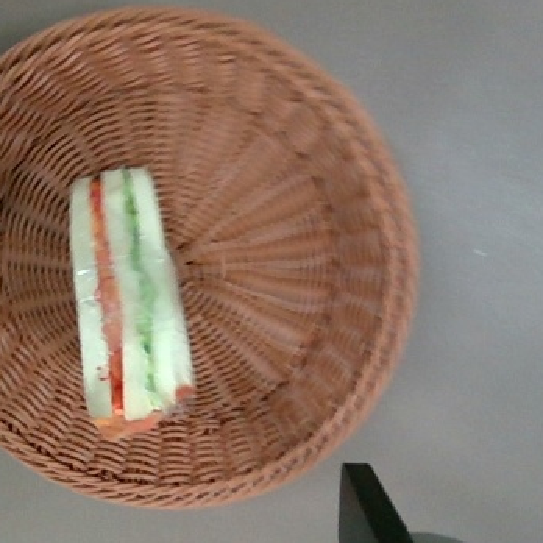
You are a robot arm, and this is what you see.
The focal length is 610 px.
With 12 o'clock as straight ahead, which is closer to the direction of the sandwich for a viewer in front of the camera looking back at it: 3 o'clock or 9 o'clock?

3 o'clock

Viewed in portrait after a clockwise quarter-turn, does the sandwich lie toward the bottom or top?

top

